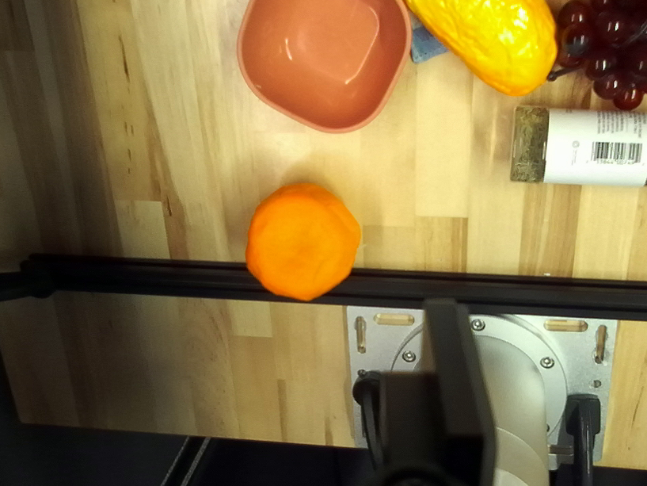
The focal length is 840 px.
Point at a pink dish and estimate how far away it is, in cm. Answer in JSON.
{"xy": [325, 34], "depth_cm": 49.7}
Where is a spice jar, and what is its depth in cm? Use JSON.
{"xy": [579, 147], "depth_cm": 47.3}
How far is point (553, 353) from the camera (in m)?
0.59
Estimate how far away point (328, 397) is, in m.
0.64
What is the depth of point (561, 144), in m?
0.47
